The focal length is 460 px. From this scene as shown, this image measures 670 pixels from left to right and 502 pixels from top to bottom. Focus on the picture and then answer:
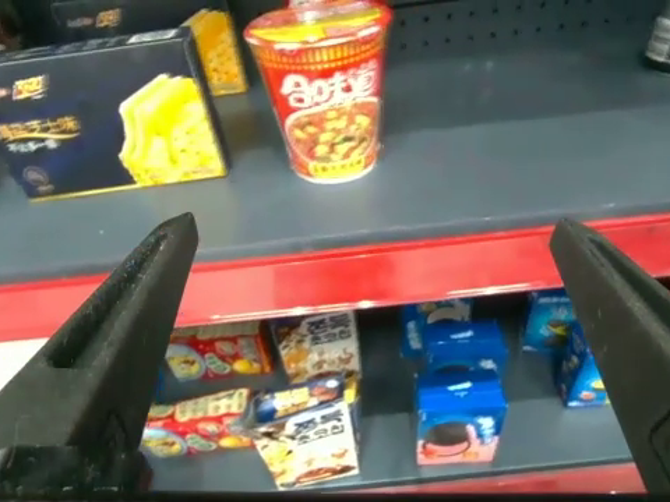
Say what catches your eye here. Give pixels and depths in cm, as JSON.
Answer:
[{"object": "noodle cup", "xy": [320, 85], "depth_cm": 27.6}]

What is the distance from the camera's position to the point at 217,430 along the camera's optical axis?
560 millimetres

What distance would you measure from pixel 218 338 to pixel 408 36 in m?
0.430

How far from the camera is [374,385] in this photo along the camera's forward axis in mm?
624

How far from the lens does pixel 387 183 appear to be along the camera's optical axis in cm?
31.5

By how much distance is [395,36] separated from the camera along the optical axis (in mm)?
481

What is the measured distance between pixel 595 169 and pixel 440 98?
0.146 metres

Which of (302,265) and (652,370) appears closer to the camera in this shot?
(652,370)

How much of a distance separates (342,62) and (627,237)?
0.206 meters

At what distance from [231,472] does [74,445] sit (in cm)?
57.0

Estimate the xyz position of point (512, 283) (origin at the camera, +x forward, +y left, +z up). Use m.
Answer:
(0.292, -0.115, -0.021)

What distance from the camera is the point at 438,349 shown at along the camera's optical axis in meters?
0.542

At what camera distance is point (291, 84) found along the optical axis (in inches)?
10.91

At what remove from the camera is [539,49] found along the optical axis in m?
0.462

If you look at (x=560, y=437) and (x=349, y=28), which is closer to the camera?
(x=349, y=28)

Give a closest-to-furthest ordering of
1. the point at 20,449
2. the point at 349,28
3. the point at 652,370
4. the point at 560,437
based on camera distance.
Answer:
the point at 20,449 < the point at 652,370 < the point at 349,28 < the point at 560,437

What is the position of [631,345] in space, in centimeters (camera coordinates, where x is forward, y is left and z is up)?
(9.4, -6.2, -2.0)

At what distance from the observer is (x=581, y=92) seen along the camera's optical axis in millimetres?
392
